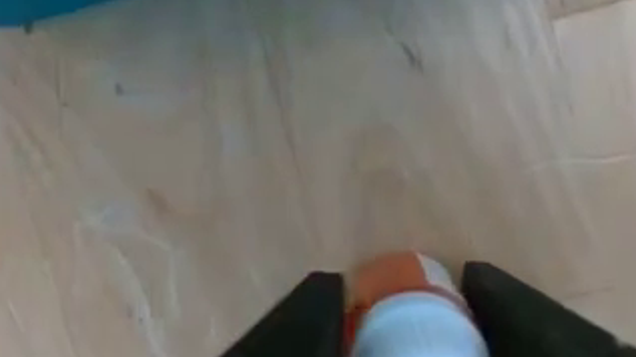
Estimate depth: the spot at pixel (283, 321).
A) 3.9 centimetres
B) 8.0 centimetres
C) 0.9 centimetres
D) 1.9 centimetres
B) 8.0 centimetres
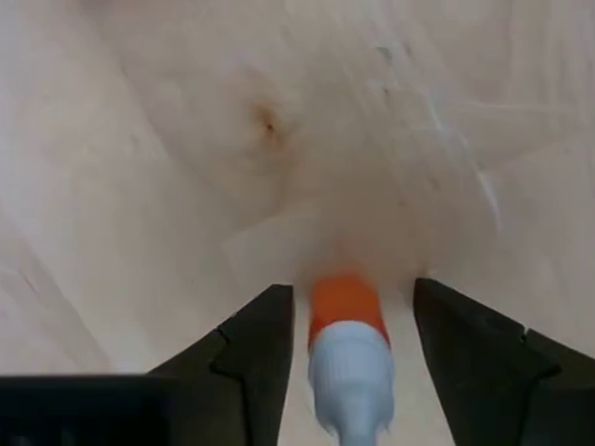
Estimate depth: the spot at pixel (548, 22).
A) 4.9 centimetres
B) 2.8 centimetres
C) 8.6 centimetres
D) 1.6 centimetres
C) 8.6 centimetres
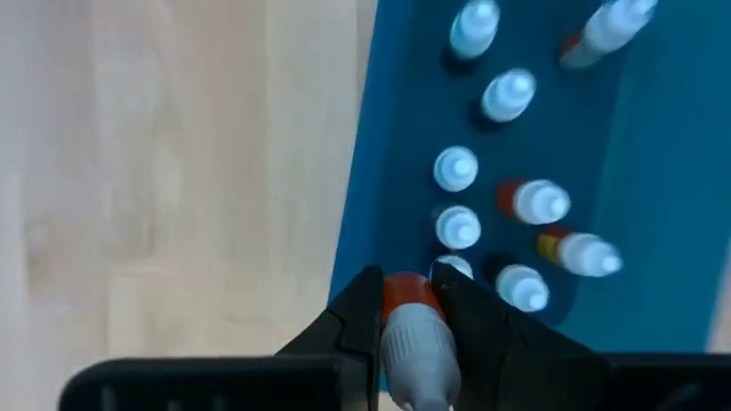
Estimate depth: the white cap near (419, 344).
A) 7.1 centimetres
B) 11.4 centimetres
A) 7.1 centimetres
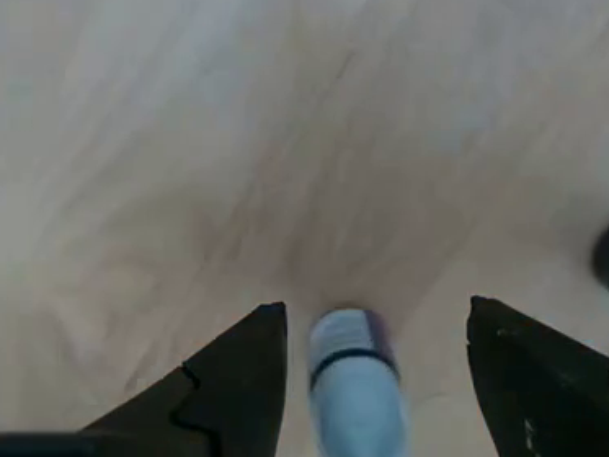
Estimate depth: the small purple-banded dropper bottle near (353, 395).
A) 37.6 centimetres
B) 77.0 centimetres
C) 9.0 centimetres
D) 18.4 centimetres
C) 9.0 centimetres
